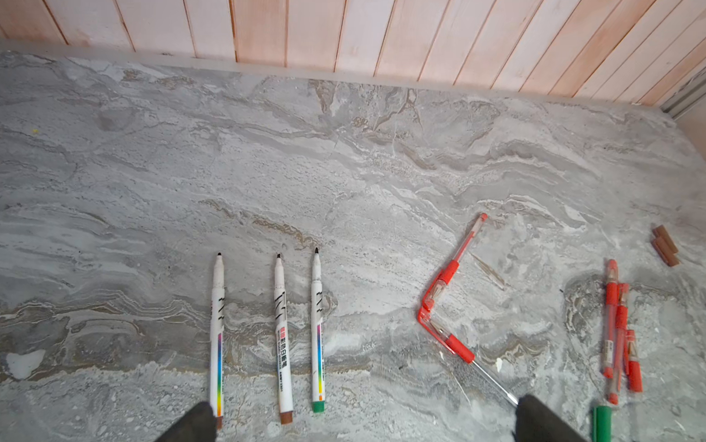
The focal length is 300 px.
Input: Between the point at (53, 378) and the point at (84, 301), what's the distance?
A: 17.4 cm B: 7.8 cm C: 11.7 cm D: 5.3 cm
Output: D
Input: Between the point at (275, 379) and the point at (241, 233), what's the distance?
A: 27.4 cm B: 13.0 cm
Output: B
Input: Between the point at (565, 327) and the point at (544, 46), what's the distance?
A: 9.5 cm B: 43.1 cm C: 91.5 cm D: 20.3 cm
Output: B
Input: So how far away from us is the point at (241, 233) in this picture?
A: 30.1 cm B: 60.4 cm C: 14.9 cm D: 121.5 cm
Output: A
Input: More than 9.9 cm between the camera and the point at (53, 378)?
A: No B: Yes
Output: B
